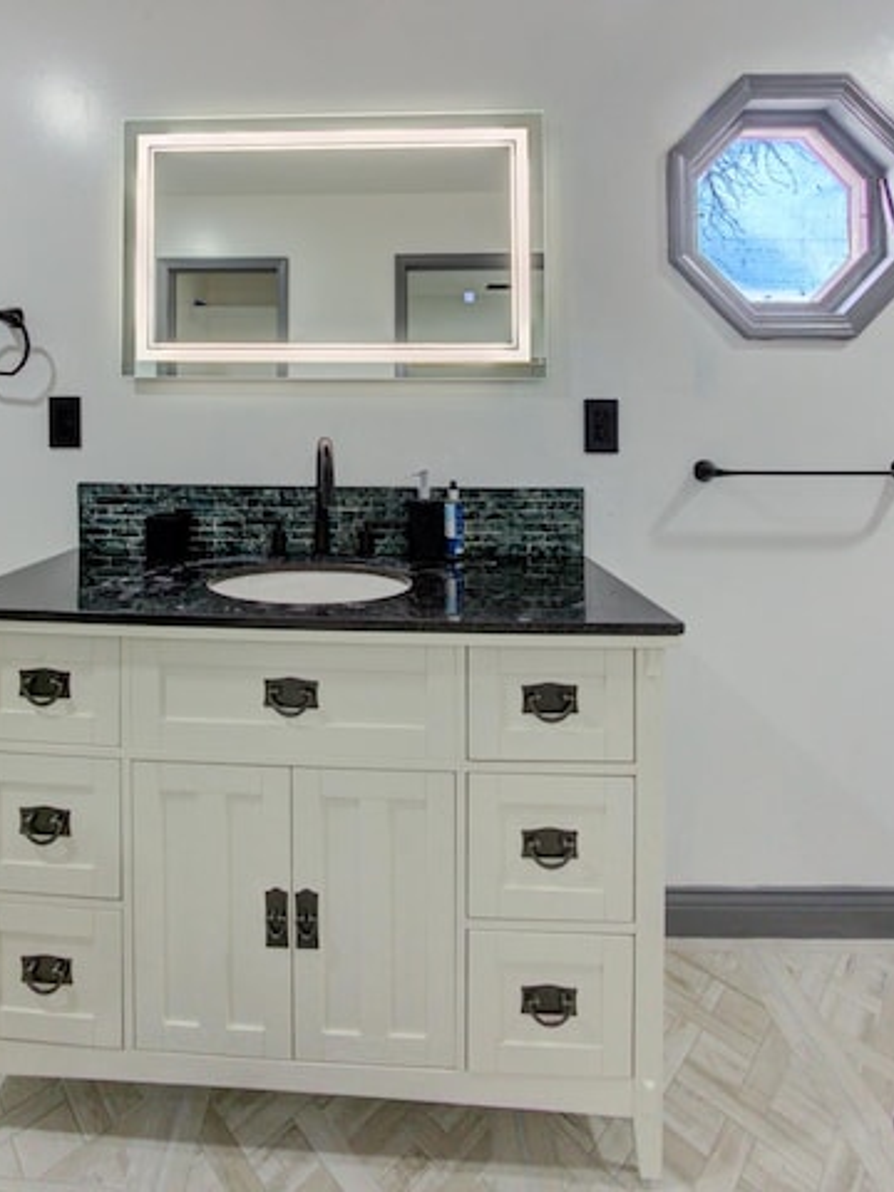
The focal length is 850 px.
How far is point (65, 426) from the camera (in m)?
1.907
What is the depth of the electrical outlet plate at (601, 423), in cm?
180.8
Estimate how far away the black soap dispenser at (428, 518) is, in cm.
175.5
